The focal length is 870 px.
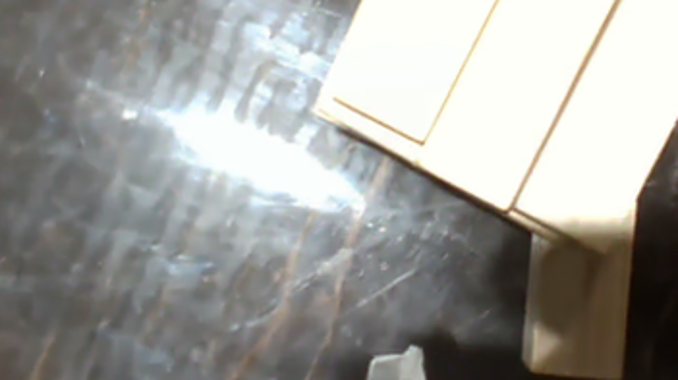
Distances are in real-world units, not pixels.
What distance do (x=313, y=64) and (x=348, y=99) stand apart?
73 millimetres

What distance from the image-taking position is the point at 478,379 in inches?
10.77

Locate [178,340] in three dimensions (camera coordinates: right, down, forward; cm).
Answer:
(-4.9, 4.7, 27.8)

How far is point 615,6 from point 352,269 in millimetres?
117

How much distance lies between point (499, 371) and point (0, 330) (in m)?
0.155

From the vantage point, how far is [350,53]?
0.691ft

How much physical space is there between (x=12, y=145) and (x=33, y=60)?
2.7cm

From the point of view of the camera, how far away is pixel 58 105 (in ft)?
0.920

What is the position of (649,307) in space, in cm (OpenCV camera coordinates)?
(9.8, 3.7, 27.2)

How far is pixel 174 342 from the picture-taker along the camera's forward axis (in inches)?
10.94

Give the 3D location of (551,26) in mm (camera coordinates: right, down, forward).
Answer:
(51, -39, 205)

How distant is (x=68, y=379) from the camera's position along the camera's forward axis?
279mm

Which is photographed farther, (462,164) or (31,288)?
(31,288)

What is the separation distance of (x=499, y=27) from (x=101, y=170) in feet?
0.453

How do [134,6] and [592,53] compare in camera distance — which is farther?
[134,6]

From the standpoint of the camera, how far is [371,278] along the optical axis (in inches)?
10.86

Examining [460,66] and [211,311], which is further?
[211,311]

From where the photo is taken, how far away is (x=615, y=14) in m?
0.205

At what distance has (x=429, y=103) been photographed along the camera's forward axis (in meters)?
0.206

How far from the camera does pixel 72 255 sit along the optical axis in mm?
280

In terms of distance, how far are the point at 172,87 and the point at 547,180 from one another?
0.424 feet
